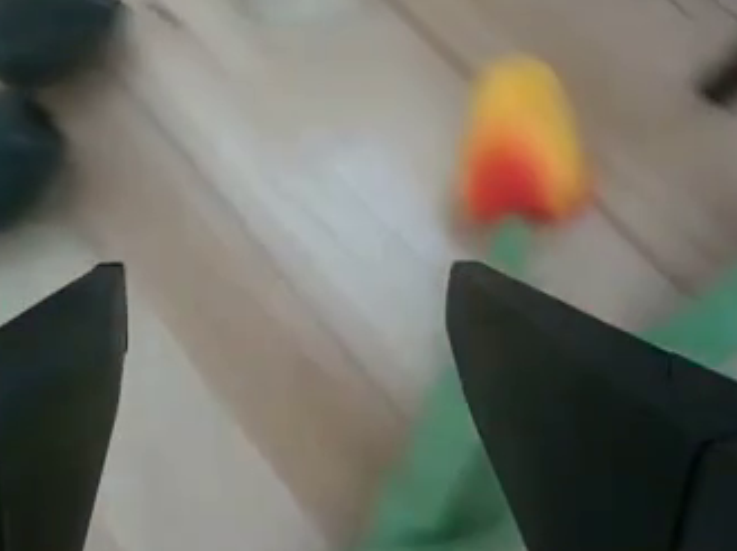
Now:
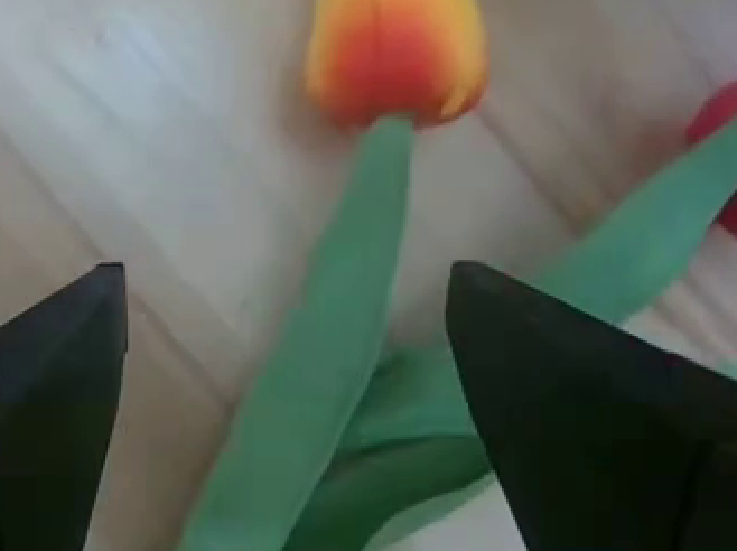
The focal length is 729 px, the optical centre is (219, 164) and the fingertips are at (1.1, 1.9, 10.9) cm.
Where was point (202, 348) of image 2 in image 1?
[390, 385]
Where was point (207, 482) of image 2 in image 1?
[384, 476]
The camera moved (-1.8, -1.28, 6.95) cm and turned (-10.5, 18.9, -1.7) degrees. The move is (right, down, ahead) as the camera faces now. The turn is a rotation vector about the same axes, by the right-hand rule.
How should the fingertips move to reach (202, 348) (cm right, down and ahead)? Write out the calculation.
Match in image 1: (390, 385)
Lens distortion: small
Corrected for the turn = (390, 385) rotated by (10.5, -18.9, 1.7) degrees = (140, 243)
Parallax in y = 243 − 348 = -105 px
Pixels from centre = 243 − 164 = 79 px
Depth = (focal length × move down − pixels from centre × move ahead) ÷ parallax = (729 × (-1.28) − 79 × 6.95) ÷ (-105) = (-933.12 − 549.05) ÷ (-105) = -1482.17 ÷ (-105) = 14.1 cm
Right of the camera = (x − centre x) × depth ÷ focal length = (202 − 219) × 14.1 ÷ 729 = -0.3 cm
Down from the camera = (y − centre y) × depth ÷ focal length = (348 − 164) × 14.1 ÷ 729 = 3.6 cm
Offset = (right, down, depth) − fingertips = (-0.3, 3.6, 14.1) − (1.1, 1.9, 10.9) = (-1.4, 1.7, 3.2) cm
Would closing now pinch that exact spot? no
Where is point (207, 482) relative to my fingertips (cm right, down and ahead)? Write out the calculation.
Match in image 1: (384, 476)
Lens distortion: small
Corrected for the turn = (384, 476) rotated by (10.5, -18.9, 1.7) degrees = (131, 324)
Parallax in y = 324 − 482 = -158 px
Pixels from centre = 324 − 164 = 160 px
Depth = (focal length × move down − pixels from centre × move ahead) ÷ parallax = (729 × (-1.28) − 160 × 6.95) ÷ (-158) = (-933.12 − 1112) ÷ (-158) = -2045.12 ÷ (-158) = 12.9 cm
Right of the camera = (x − centre x) × depth ÷ focal length = (207 − 219) × 12.9 ÷ 729 = -0.2 cm
Down from the camera = (y − centre y) × depth ÷ focal length = (482 − 164) × 12.9 ÷ 729 = 5.6 cm
Offset = (right, down, depth) − fingertips = (-0.2, 5.6, 12.9) − (1.1, 1.9, 10.9) = (-1.3, 3.7, 2.0) cm
Would closing now pinch that exact spot? no
